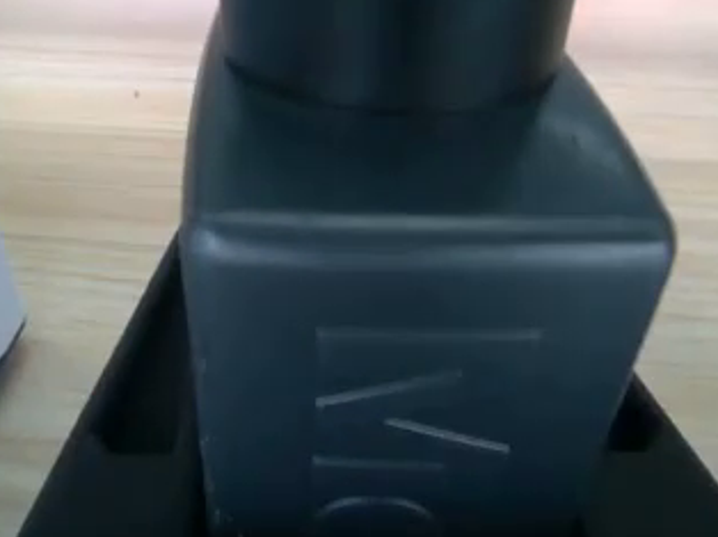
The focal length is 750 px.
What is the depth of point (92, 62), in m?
0.329
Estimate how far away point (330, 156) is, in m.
0.060
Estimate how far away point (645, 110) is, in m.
0.293
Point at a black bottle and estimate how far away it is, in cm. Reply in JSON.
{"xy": [426, 231], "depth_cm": 5.5}
